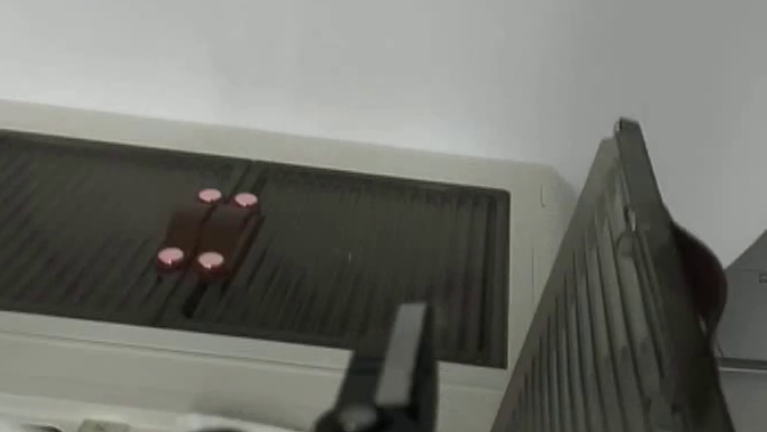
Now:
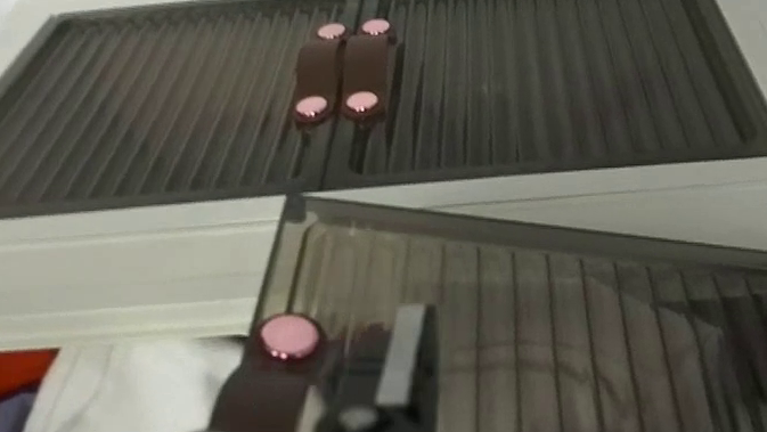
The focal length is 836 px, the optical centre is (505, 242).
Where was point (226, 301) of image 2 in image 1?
[52, 400]
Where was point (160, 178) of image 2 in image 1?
[32, 290]
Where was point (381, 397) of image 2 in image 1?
on the gripper
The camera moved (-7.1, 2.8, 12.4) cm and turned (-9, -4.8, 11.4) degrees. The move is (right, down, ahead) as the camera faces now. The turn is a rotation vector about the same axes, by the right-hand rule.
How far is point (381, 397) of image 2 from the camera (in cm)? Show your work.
In image 1: it moves with the camera, so can't triangulate
Depth by eye ~ 12.4 cm
